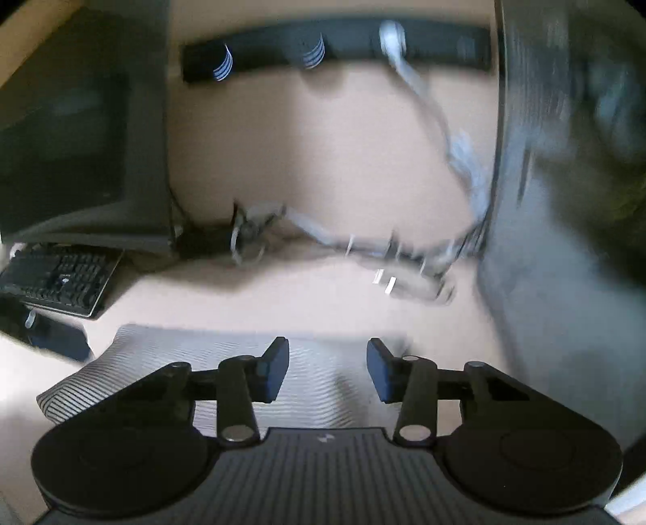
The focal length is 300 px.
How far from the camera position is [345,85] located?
369 mm

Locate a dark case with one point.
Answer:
(565, 202)

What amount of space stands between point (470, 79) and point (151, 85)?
400 millimetres

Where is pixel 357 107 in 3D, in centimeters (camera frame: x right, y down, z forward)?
(4.3, -23.9, 38.1)

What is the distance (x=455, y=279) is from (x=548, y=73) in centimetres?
29.6

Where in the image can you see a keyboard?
(57, 279)

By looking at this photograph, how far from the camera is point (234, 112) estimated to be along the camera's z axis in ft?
1.38

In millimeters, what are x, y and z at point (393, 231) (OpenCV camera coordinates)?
(102, -66, 456)

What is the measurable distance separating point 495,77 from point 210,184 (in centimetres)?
49.4

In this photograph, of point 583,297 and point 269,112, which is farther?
point 269,112

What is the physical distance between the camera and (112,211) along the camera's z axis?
312mm

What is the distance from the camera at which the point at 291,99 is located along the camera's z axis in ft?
1.29

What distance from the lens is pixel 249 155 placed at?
450 mm

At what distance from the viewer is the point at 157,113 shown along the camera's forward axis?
9.69 inches

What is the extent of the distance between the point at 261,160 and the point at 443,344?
14.87 inches

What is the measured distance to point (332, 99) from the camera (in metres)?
0.38

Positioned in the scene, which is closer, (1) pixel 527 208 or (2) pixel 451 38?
(1) pixel 527 208

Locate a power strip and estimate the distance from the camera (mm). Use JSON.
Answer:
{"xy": [335, 49], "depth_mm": 329}

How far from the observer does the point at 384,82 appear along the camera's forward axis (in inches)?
13.94

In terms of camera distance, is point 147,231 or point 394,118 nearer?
point 147,231

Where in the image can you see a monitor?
[81,133]
